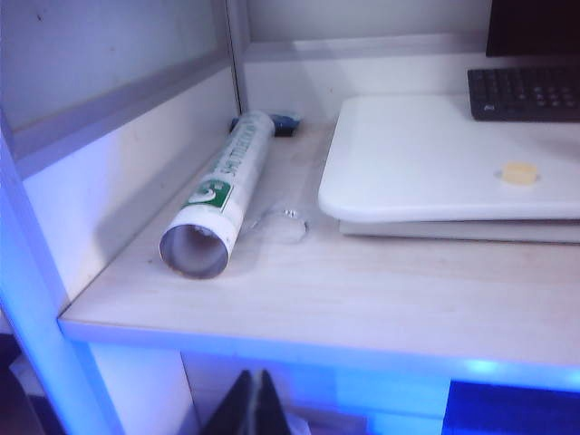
What is the true 3D distance from the rolled white tube @ (x=222, y=194) to the point at (x=149, y=280) in centimeters? Return JSON.
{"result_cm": 11.8}

Depth to the point at (x=346, y=374), please. Report lengths in centimeters. Return JSON.
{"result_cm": 60.0}

From the camera, how far is the rolled white tube @ (x=222, y=194) in centimeters? Return JSON.
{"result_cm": 45.0}

Which has more distance from the camera: the point at (x=428, y=72) or the table @ (x=362, y=300)? Return JSON.
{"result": "point at (x=428, y=72)"}

